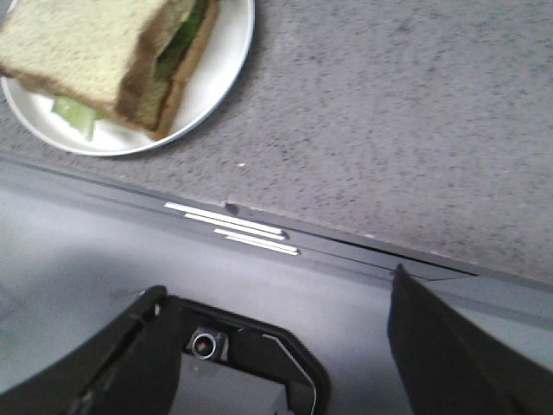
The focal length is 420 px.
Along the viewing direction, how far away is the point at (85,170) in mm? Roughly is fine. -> ~304 mm
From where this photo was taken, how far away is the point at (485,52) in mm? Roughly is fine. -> ~282 mm
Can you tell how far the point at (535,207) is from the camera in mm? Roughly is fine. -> ~257 mm
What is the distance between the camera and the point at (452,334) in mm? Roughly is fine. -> ~83 mm
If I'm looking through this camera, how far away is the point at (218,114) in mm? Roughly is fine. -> ~298 mm
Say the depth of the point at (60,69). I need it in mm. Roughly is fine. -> ~244 mm
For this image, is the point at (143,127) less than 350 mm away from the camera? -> yes
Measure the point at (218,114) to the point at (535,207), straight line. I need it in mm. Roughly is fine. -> ~210 mm
